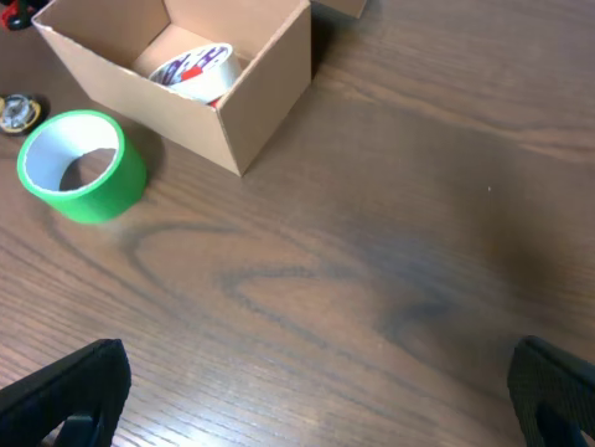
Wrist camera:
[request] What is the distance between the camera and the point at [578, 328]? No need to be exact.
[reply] 31 cm
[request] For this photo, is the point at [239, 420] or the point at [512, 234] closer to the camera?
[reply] the point at [239, 420]
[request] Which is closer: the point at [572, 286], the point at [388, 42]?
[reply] the point at [572, 286]
